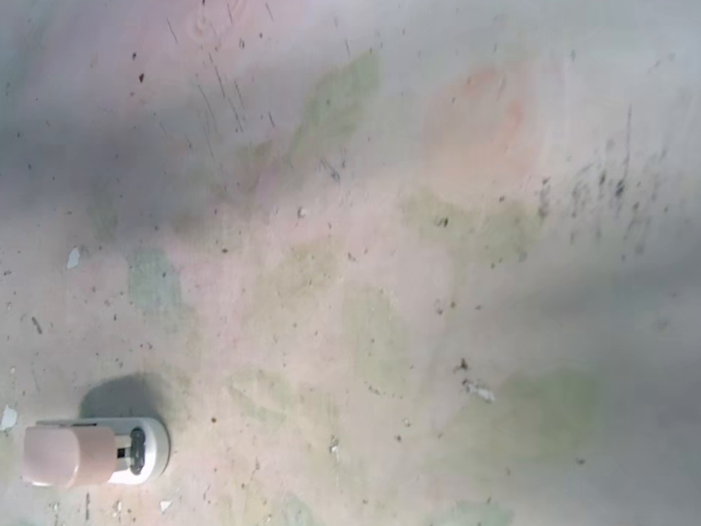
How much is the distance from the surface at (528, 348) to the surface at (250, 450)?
About 11.6 centimeters
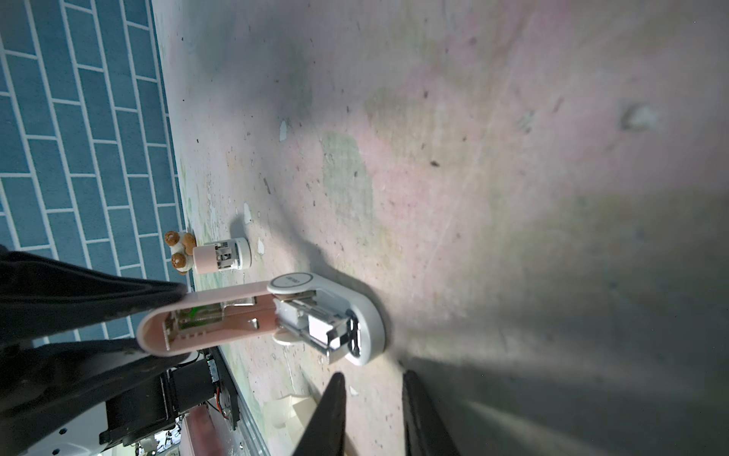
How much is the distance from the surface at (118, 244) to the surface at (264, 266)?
About 59.4 centimeters
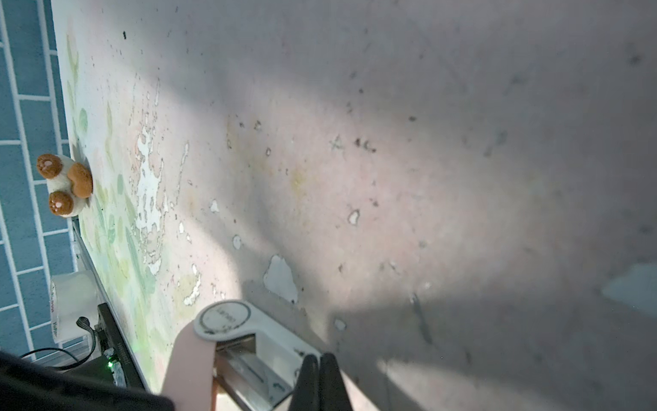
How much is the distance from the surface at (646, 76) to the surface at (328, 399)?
About 8.5 centimeters
